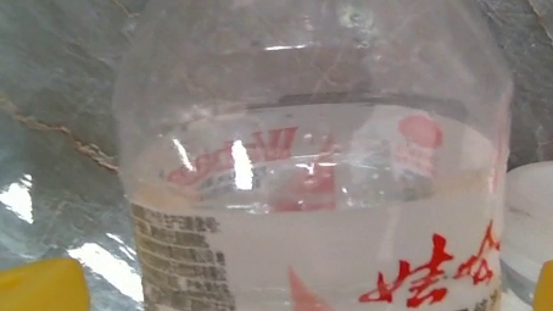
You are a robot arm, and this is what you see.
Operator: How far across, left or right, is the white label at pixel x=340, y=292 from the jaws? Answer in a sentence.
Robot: My estimate is 0.004 metres right.
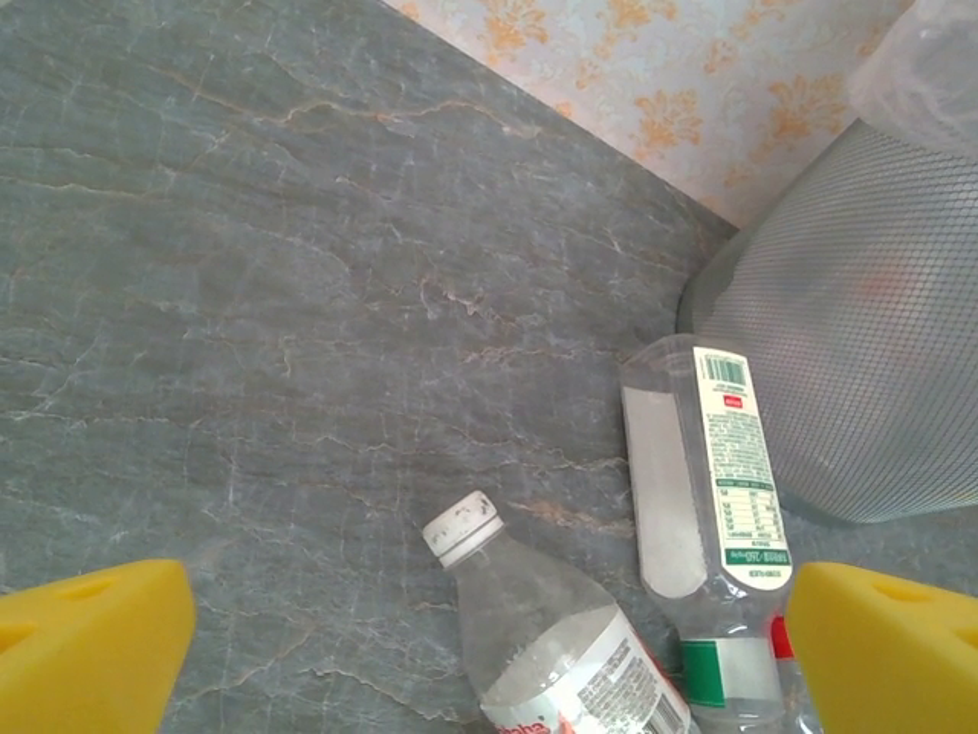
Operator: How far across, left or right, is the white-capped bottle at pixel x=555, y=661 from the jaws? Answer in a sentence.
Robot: My estimate is 0.024 metres right.
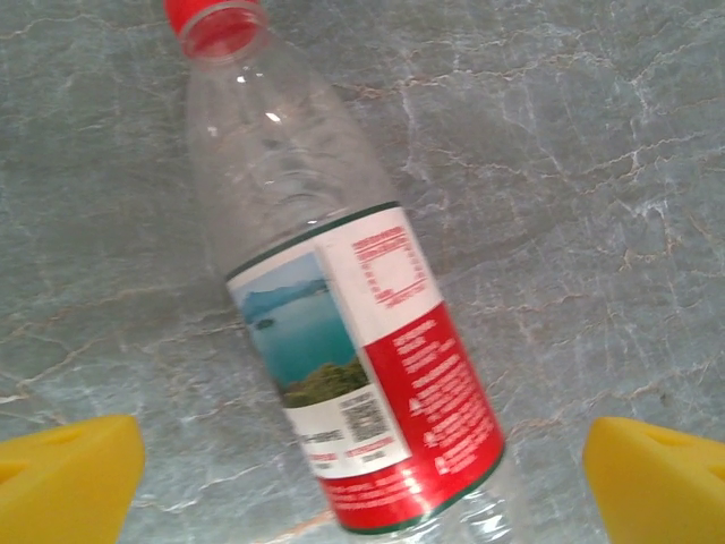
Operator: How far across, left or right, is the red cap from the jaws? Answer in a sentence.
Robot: My estimate is 0.061 metres left.
